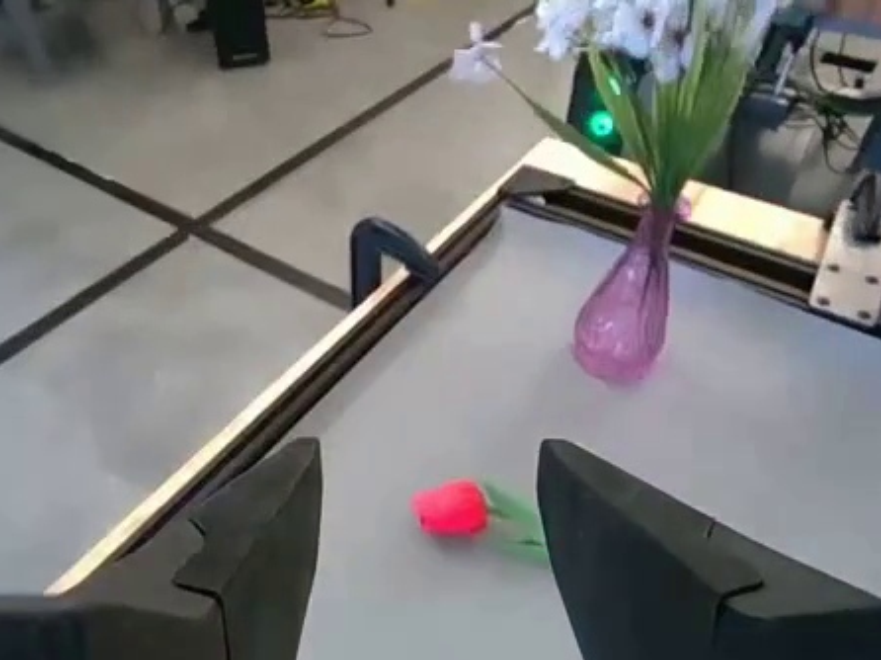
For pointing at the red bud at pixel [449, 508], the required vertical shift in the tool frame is down.
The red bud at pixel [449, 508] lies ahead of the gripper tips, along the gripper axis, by 24.6 cm.
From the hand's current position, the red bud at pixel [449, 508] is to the right.
